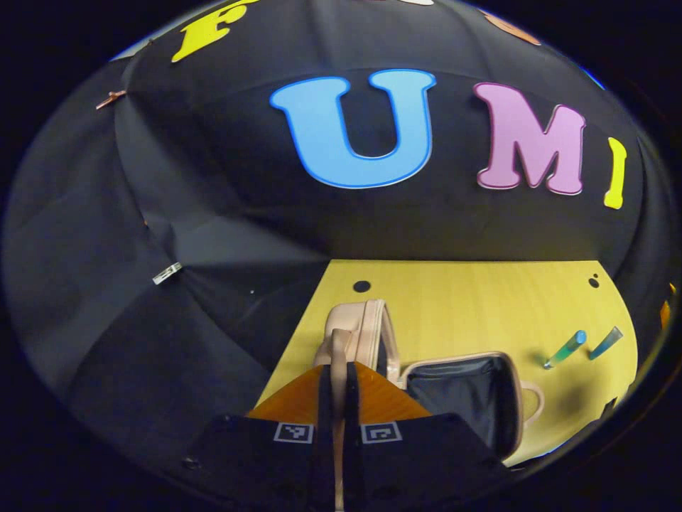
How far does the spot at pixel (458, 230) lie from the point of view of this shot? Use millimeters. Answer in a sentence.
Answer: Measured from the camera, the spot at pixel (458, 230) is 595 millimeters away.
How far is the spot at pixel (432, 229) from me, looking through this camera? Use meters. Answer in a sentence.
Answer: The spot at pixel (432, 229) sits 0.612 meters from the camera.
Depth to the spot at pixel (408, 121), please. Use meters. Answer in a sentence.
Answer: The z-distance from the camera to the spot at pixel (408, 121) is 0.389 meters.
